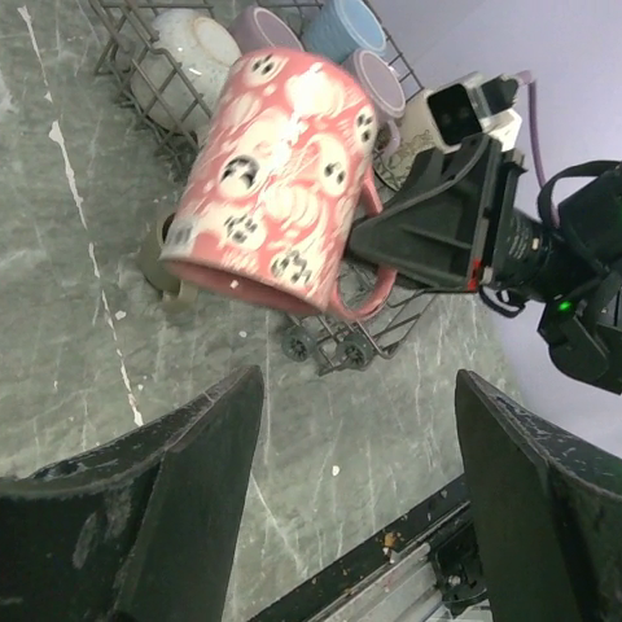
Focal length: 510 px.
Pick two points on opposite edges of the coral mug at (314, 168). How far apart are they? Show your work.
Actual span: about 12.7 cm
Endpoints: (262, 305), (350, 75)
Span in pixels = sqrt((350 - 262)^2 + (305 - 75)^2) = 246 px
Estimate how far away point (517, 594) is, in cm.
9.7
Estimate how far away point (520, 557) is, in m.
0.095
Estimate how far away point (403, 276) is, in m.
0.318
